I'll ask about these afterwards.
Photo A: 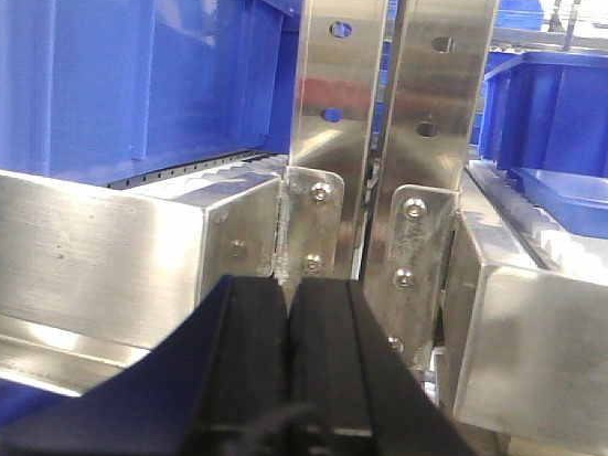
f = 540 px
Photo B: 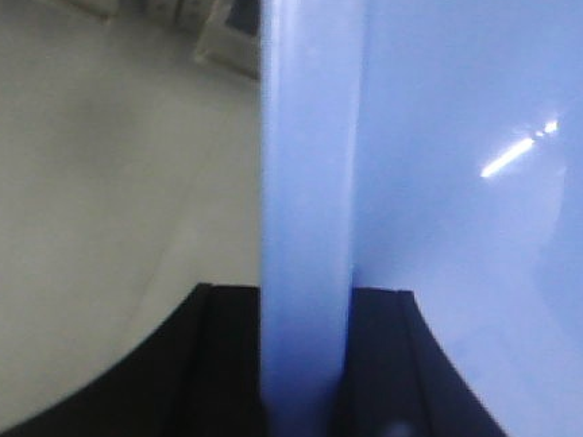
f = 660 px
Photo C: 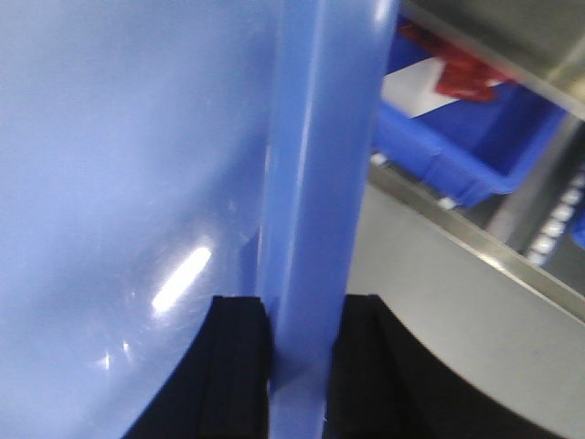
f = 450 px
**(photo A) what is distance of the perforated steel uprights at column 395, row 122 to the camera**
Depth: 31.5 centimeters.

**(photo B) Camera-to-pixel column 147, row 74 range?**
Looks like 109.2 centimeters.

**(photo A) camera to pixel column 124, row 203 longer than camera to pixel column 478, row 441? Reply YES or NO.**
NO

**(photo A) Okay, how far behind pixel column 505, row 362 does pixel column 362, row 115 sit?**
11.2 centimeters farther.

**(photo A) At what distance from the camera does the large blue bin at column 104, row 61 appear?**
It's 31.4 centimeters away.

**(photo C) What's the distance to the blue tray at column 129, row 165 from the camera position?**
I'd estimate 21.2 centimeters.

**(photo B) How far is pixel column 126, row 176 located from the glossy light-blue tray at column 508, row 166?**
Best guess: 98.0 centimeters.

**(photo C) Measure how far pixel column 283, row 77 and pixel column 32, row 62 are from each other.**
Roughly 18.0 centimeters in a straight line.

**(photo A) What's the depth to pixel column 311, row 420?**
Around 7.2 centimeters.

